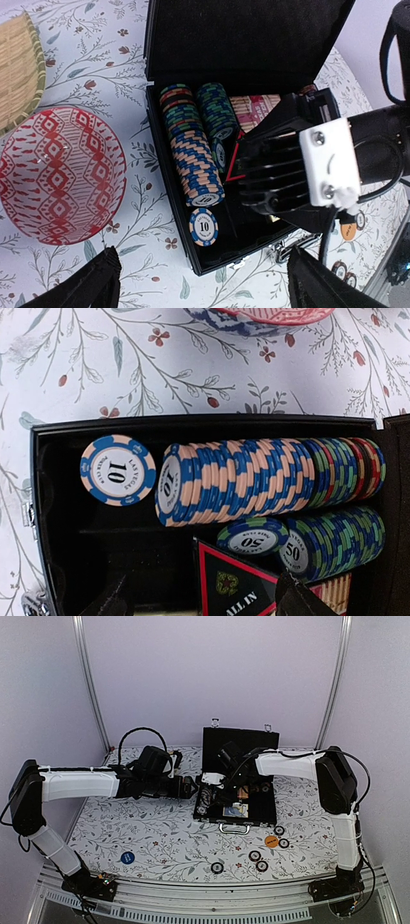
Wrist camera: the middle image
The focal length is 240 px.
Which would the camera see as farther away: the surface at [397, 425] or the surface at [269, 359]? The surface at [269, 359]
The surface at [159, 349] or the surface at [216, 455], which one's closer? The surface at [216, 455]
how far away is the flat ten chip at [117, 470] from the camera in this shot 11.6 cm
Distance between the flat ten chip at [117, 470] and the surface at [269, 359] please 12.4 cm
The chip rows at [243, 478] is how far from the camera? 10.0 cm
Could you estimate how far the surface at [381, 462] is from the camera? 11.8 cm
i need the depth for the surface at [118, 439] 11.0 cm
